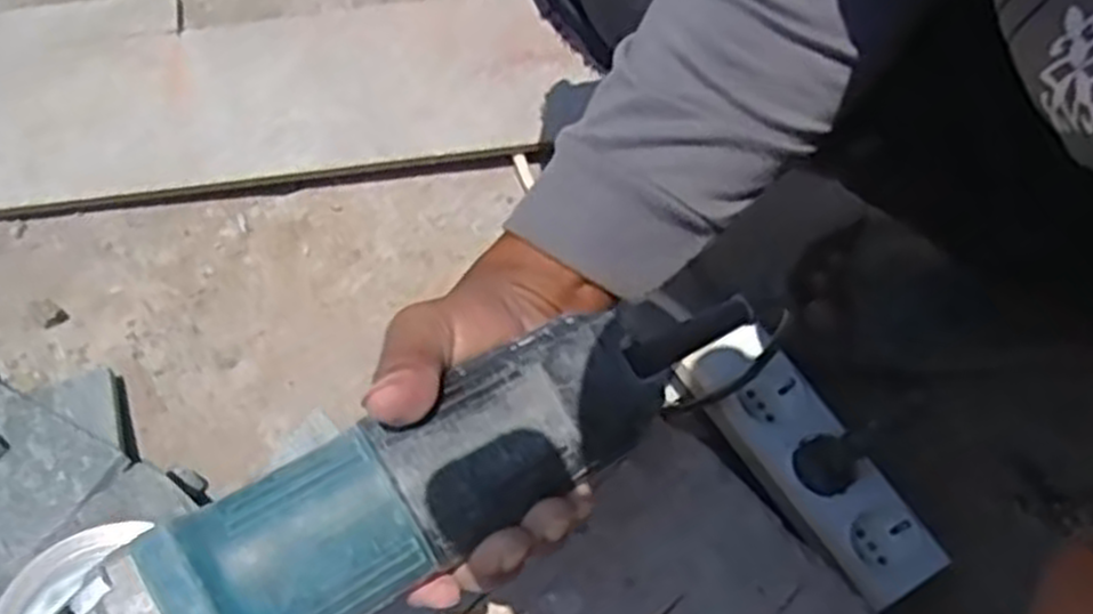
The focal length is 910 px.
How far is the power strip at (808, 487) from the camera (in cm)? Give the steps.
Edges: (704, 347), (929, 582)
Real size: about 19.2 cm
Size in the image = sqrt((929 - 704)^2 + (582 - 347)^2) = 325 px
Distance from the camera = focal length * real size / size in the image = 910 * 19.2 / 325 = 53.8 cm
